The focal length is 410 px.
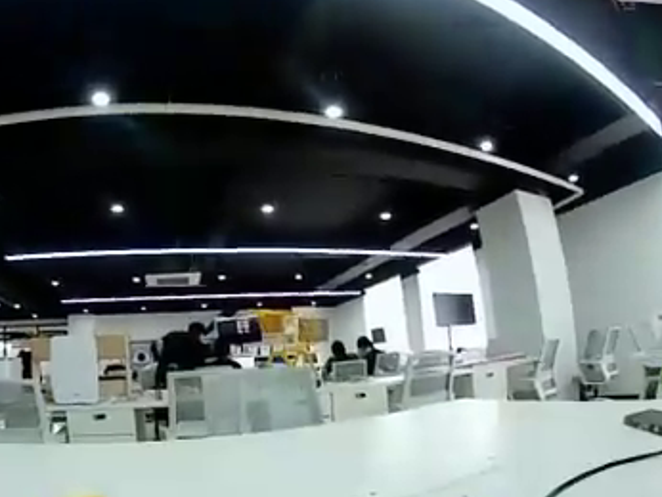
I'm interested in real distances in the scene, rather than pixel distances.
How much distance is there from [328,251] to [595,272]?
12.415ft

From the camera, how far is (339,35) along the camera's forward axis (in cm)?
249.4

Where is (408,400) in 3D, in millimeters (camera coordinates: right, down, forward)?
(555, 1016, 2590)

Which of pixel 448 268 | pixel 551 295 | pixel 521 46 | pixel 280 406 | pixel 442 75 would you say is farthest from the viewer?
pixel 448 268

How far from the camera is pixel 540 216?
439.4cm

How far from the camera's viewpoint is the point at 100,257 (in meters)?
4.729

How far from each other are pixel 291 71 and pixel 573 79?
7.890 ft

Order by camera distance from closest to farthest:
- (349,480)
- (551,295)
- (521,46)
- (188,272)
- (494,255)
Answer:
(349,480) < (521,46) < (551,295) < (494,255) < (188,272)

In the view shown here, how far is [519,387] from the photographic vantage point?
3.177m

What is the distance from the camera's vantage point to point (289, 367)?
1512mm

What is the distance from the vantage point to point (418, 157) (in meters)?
4.106

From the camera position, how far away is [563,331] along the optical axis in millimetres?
3953

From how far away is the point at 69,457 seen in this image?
60.1 cm

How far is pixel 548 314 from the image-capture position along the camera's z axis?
12.884 feet

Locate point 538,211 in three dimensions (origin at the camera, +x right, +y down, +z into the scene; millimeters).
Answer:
(2516, -528, 4415)

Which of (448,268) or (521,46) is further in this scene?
(448,268)

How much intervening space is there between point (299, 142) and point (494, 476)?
3498 mm

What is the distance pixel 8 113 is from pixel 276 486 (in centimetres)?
305.9

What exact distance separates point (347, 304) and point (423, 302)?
1156 millimetres

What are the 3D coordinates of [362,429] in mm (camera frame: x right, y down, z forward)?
(85, 422, 886)

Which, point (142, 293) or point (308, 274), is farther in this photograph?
point (308, 274)

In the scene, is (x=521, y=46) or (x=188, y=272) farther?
(x=188, y=272)

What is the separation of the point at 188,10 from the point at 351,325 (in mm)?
4772
